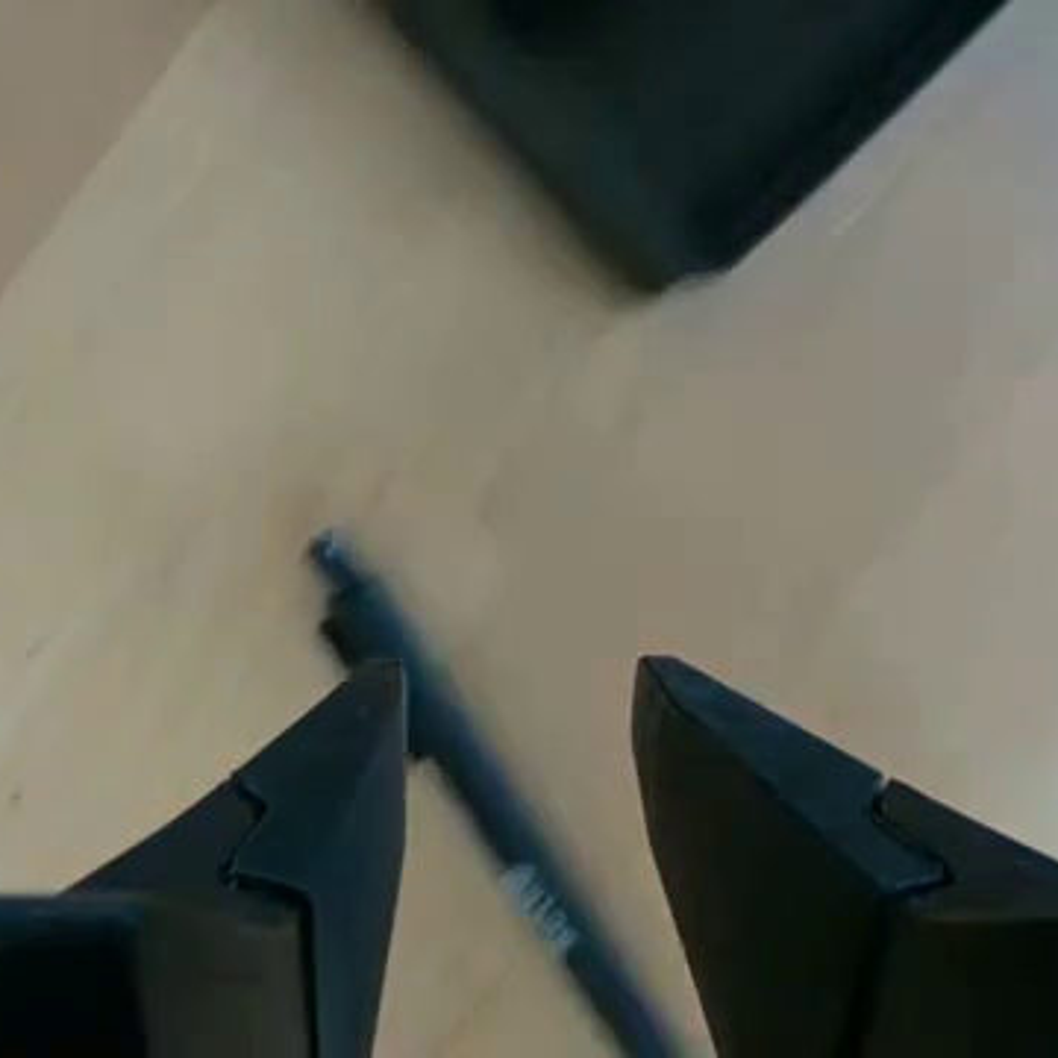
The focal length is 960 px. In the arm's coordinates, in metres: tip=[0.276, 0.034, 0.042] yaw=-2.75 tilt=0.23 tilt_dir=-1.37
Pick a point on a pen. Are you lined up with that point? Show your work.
Pen: pixel (462, 777)
Going straight down, the gripper lands at: (458, 615)
Gap right in the image ≈ 0.000 m
Gap up in the image ≈ -0.028 m
Image right, in the arm's axes = (cos(yaw), sin(yaw)) = (cos(-2.75), sin(-2.75)) = (-0.924, -0.382)
Image up, in the arm's axes = (-sin(yaw), cos(yaw)) = (0.382, -0.924)
Move = gap right × image right + gap up × image up = 0.000 × (-0.924, -0.382) + (-0.028) × (0.382, -0.924) = (-0.011, 0.026) m
New position = tip + move = (0.276, 0.034) + (-0.011, 0.026) = (0.265, 0.060) m
Distance to move = √((-0.011)² + 0.026²) = 0.028 m
Lined up (within 0.02 m)? 0.028 ≥ 0.02, so no
